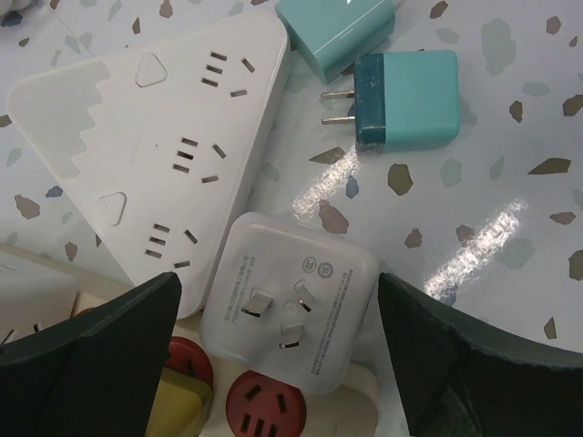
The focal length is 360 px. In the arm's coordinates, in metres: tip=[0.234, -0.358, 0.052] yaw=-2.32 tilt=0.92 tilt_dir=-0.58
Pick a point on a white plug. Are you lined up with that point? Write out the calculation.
White plug: pixel (292, 289)
Spot straight below the gripper: (277, 280)
Gap right in the image: about 0.011 m
Gap up in the image: about 0.000 m
Image right, in the arm's axes = (cos(yaw), sin(yaw)) = (cos(-2.32), sin(-2.32)) = (-0.681, -0.732)
Image up, in the arm's axes = (-sin(yaw), cos(yaw)) = (0.732, -0.681)
Move = gap right * image right + gap up * image up = 0.011 * (-0.681, -0.732) + 0.000 * (0.732, -0.681) = (-0.007, -0.008) m
Target = tip + move = (0.234, -0.358) + (-0.007, -0.008) = (0.227, -0.366) m
Distance to move = sqrt((-0.007)^2 + (-0.008)^2) = 0.011 m
Lined up (within 0.02 m)? 0.011 < 0.02, so yes
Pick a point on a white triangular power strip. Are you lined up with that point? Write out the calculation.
White triangular power strip: pixel (150, 132)
Spot straight below the gripper: (277, 280)
Gap right in the image: about -0.061 m
Gap up in the image: about 0.067 m
Image right, in the arm's axes = (cos(yaw), sin(yaw)) = (cos(-2.32), sin(-2.32)) = (-0.681, -0.732)
Image up, in the arm's axes = (-sin(yaw), cos(yaw)) = (0.732, -0.681)
Move = gap right * image right + gap up * image up = -0.061 * (-0.681, -0.732) + 0.067 * (0.732, -0.681) = (0.091, -0.001) m
Target = tip + move = (0.234, -0.358) + (0.091, -0.001) = (0.325, -0.359) m
Distance to move = sqrt(0.091^2 + (-0.001)^2) = 0.091 m
Lined up (within 0.02 m)? 0.091 >= 0.02, so no
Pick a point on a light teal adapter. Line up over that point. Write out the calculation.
Light teal adapter: pixel (405, 95)
Spot straight below the gripper: (277, 280)
Gap right in the image: about 0.054 m
Gap up in the image: about 0.080 m
Image right, in the arm's axes = (cos(yaw), sin(yaw)) = (cos(-2.32), sin(-2.32)) = (-0.681, -0.732)
Image up, in the arm's axes = (-sin(yaw), cos(yaw)) = (0.732, -0.681)
Move = gap right * image right + gap up * image up = 0.054 * (-0.681, -0.732) + 0.080 * (0.732, -0.681) = (0.022, -0.094) m
Target = tip + move = (0.234, -0.358) + (0.022, -0.094) = (0.256, -0.452) m
Distance to move = sqrt(0.022^2 + (-0.094)^2) = 0.097 m
Lined up to begin with (within 0.02 m)? 0.097 >= 0.02, so no
